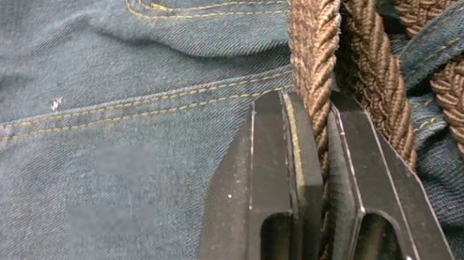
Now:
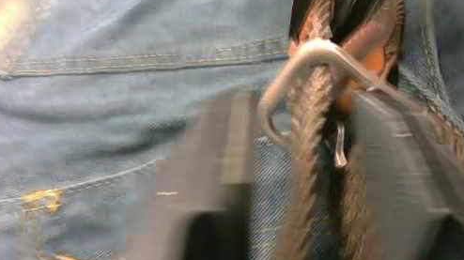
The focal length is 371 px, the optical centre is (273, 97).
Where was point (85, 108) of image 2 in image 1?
out of view
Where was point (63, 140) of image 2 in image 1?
out of view
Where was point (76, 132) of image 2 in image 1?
out of view
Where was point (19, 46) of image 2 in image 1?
out of view
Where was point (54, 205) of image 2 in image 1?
out of view
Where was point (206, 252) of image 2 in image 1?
on the gripper
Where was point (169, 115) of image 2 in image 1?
out of view
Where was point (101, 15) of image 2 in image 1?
out of view
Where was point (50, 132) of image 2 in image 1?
out of view
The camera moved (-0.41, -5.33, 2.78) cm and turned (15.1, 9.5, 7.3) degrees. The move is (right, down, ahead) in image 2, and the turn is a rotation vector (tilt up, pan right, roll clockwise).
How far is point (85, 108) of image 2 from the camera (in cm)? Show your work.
Same point in image 1: out of view, so can't triangulate
Depth by eye ≈ 19.4 cm
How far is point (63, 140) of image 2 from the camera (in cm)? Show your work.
Same point in image 1: out of view, so can't triangulate
Depth by eye ≈ 18.3 cm
